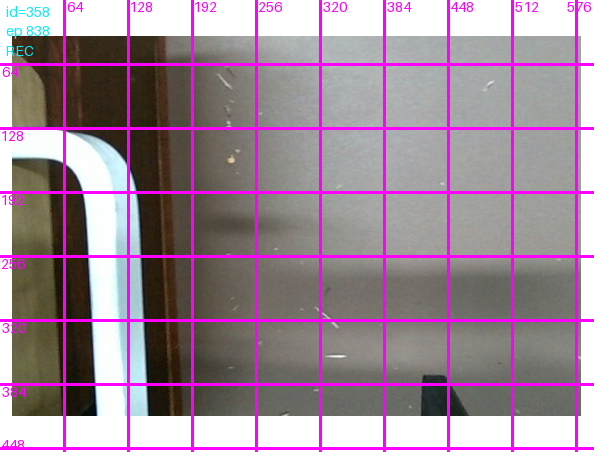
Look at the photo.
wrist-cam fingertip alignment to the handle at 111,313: Left by 3.7 cm / up by 4.2 cm
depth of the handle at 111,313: 11.3 cm
